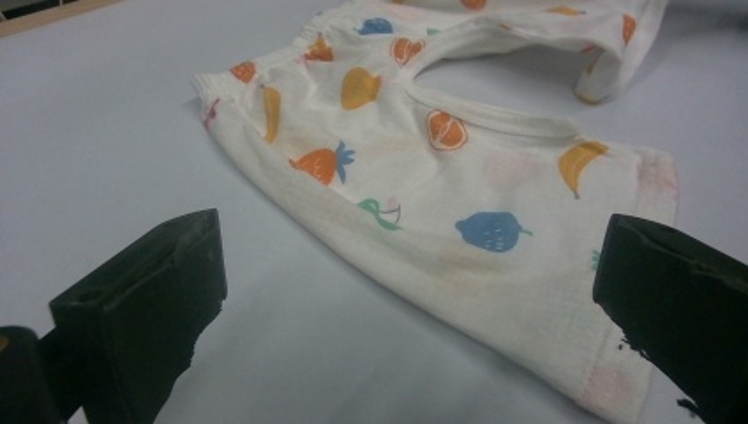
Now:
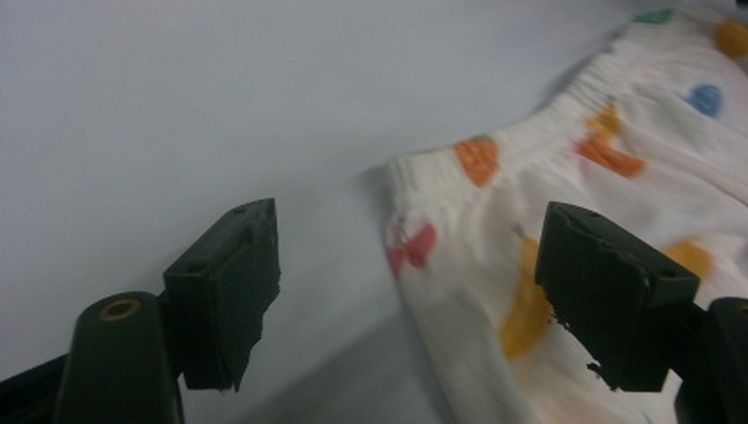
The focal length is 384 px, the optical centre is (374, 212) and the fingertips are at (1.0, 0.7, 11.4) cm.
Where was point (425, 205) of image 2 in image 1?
[217, 94]
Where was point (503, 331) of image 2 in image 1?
[266, 134]
